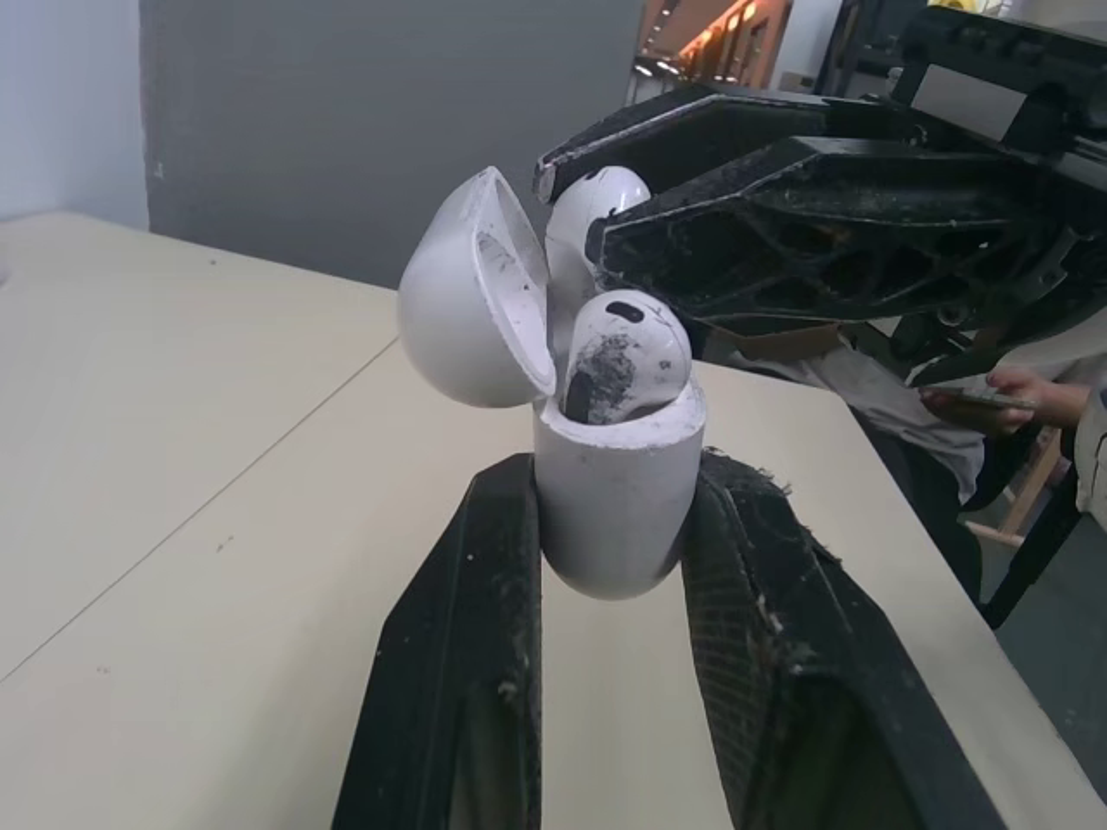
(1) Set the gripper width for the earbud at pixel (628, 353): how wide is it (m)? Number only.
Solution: 0.014
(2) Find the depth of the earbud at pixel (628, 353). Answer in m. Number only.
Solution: 0.074
